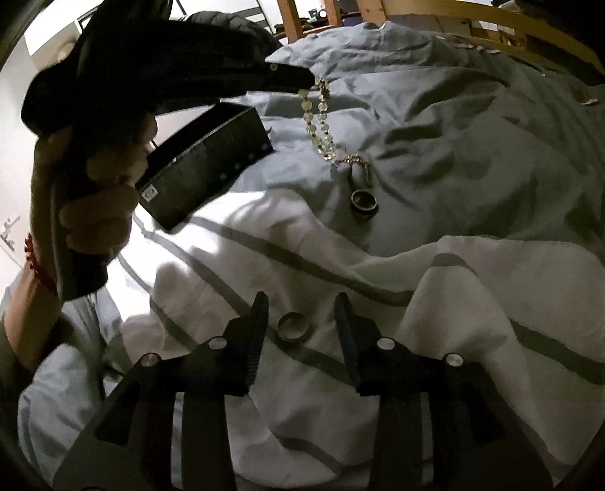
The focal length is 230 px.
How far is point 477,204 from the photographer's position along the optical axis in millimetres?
128

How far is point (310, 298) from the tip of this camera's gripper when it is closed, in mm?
8

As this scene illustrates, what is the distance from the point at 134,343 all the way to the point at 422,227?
0.233m

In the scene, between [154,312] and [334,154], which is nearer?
[154,312]

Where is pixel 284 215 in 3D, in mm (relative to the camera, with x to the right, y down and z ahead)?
(-13, -20, 160)

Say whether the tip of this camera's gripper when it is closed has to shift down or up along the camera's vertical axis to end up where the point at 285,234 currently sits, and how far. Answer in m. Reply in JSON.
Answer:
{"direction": "up", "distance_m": 0.042}

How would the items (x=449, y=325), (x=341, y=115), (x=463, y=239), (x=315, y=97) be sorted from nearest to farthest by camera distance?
(x=449, y=325)
(x=463, y=239)
(x=341, y=115)
(x=315, y=97)

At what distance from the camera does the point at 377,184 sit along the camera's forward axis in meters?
0.171

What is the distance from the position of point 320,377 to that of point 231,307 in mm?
76

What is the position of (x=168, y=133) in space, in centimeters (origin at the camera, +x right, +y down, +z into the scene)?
(-117.9, -97.2, 164.1)

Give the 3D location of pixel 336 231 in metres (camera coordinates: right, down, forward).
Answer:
(0.024, -0.009, 0.166)

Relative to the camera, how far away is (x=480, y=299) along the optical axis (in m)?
0.086

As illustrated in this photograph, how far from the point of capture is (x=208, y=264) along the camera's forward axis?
0.172 meters

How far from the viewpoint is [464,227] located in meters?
0.128

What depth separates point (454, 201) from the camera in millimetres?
140

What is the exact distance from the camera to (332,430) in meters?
0.084

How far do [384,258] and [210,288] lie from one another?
12.1 cm

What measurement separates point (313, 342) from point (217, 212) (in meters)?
0.155

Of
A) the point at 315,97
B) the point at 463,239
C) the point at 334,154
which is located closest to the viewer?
the point at 463,239

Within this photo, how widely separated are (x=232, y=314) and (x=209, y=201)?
164mm

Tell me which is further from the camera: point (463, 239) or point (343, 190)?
point (343, 190)

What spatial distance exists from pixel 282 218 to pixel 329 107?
0.645 ft

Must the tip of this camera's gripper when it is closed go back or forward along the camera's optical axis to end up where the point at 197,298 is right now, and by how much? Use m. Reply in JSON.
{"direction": "forward", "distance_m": 0.029}

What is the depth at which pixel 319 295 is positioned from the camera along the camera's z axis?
0.440 feet

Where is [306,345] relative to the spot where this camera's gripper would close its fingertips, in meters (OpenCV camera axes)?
(0.001, 0.017, -0.014)

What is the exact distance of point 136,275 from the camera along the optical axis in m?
0.205

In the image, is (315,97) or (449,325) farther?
(315,97)
